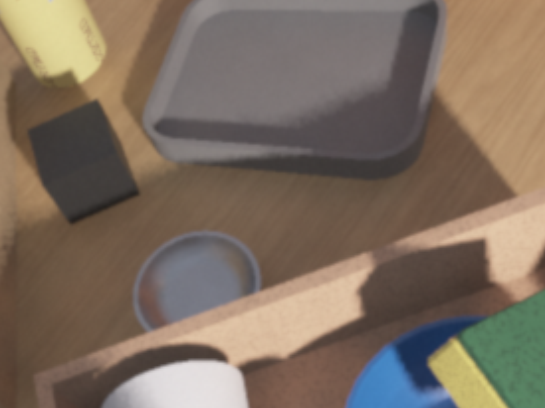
- How far away from the viewer does the tray @ (302, 80) sit, in millimeters? A rough figure will do. Say it as you would aloud.
- five hundred eighty-four millimetres
- What's the z-distance of the bowl @ (193, 278) from the camera, in millimeters? A rough figure will do. Say it as you would aloud.
- five hundred five millimetres
- What's the range from the camera to point (324, 143), in millimeters? A rough figure will do. Say it as you would aloud.
- five hundred forty-eight millimetres
- Find out if point (341, 199) is farther than 300 millimetres from the camera
- yep
- how far away is point (98, 286) from the camera in this shot
Answer in millimeters. A rough figure will do. Say it as you would aloud.
- five hundred nineteen millimetres
